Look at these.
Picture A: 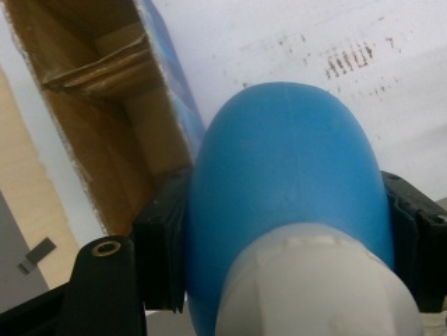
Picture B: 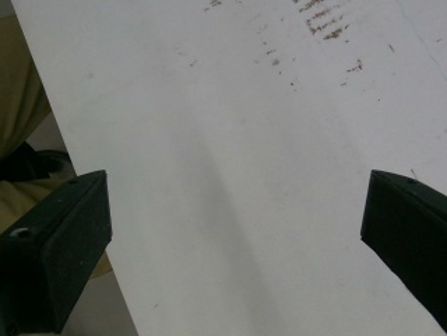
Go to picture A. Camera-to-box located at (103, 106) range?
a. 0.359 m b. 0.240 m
a
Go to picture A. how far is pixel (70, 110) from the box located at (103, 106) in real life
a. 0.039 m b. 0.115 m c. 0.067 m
c
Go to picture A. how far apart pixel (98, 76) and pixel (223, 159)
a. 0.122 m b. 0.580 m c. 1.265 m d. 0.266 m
d
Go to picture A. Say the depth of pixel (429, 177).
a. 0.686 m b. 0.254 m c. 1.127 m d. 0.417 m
d
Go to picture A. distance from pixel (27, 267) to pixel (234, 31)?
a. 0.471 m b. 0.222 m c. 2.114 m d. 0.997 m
a
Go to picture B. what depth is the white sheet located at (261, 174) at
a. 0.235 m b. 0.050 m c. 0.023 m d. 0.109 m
a
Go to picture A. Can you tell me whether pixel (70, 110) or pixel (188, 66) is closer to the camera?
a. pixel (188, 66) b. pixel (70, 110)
b
